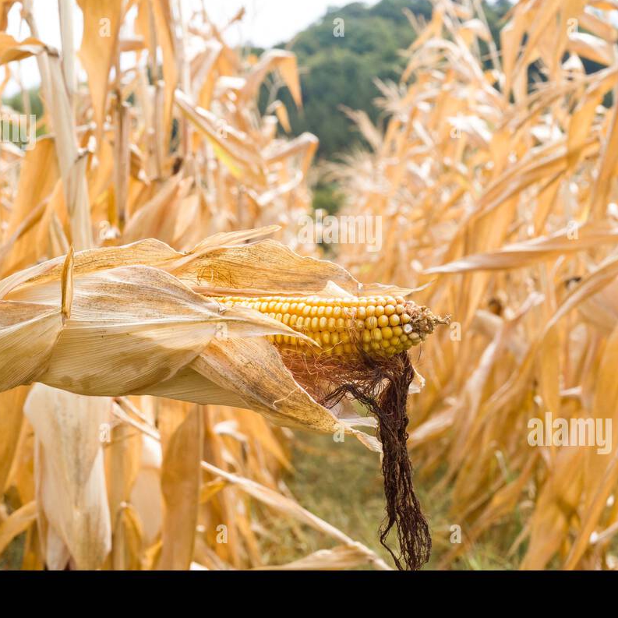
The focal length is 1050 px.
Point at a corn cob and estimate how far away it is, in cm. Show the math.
Position in the image: (346, 322)
Endpoints: (217, 299), (431, 330)
Span in pixels = sqrt((431 - 217)^2 + (330 - 299)^2) = 216 px
Physical span: about 12.0 cm
Distance = focal length * physical span / span in pixels = 1050 * 12.0 / 216 = 58.3 cm
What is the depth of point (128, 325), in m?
0.58
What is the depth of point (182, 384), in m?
0.59
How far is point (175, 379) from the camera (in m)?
0.59
